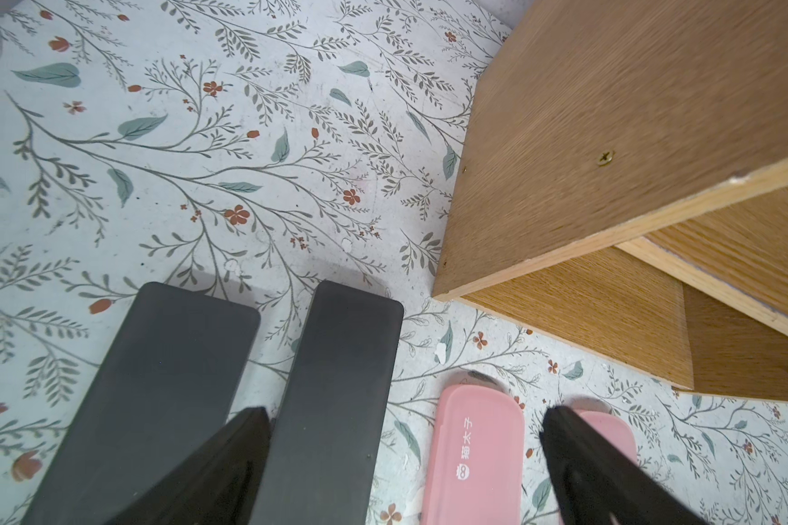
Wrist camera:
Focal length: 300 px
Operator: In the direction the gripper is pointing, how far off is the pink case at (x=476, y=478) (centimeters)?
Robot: 6.8
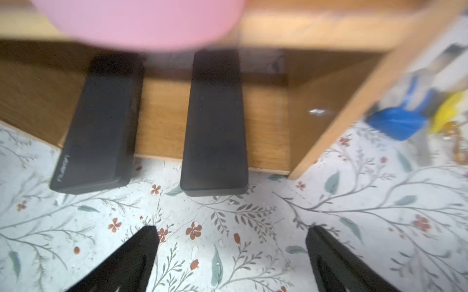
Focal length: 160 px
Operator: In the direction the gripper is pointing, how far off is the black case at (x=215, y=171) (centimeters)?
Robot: 7.6
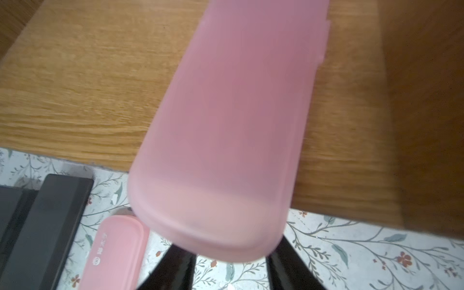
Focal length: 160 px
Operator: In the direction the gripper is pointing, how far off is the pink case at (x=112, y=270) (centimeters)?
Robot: 7.1
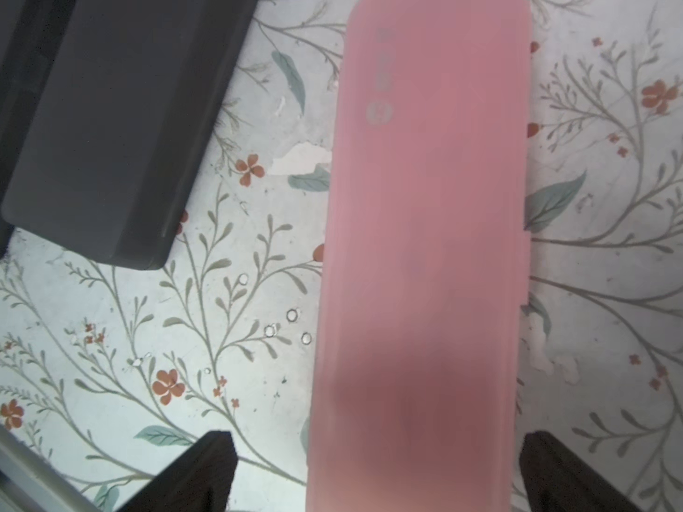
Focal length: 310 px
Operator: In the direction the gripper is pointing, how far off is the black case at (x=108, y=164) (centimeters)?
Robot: 8.0
